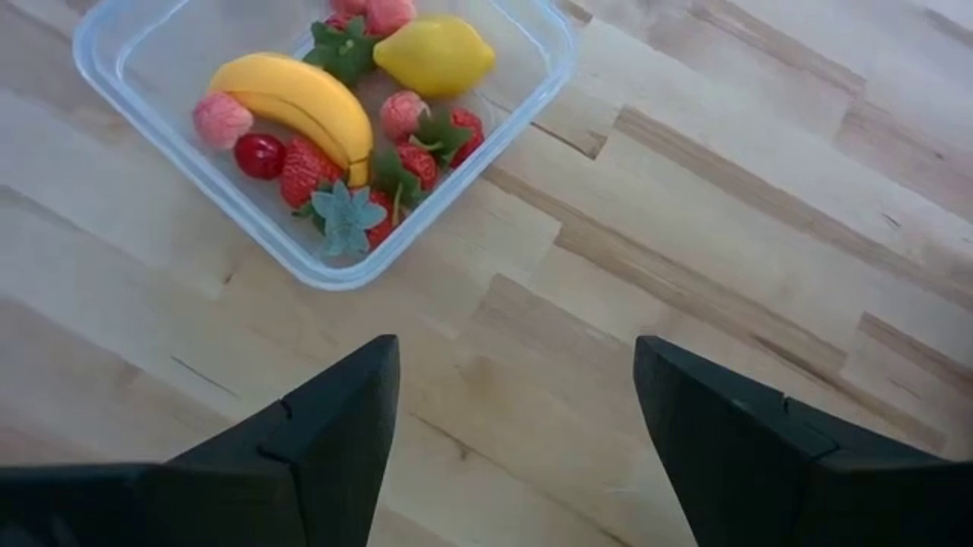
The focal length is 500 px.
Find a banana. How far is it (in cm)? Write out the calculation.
Position in the image: (297, 98)
Edge pixels: (232, 61), (371, 150)
Size in the image = √((371 − 232)² + (150 − 61)²) = 165 px
True size ≈ 8.3 cm
Distance = focal length × true size / size in the image = 500 × 8.3 / 165 = 25.2 cm
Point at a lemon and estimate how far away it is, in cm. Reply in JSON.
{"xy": [434, 53], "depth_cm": 25.4}
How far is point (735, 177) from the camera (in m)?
0.30
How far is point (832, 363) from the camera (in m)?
0.29
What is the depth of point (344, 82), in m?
0.27
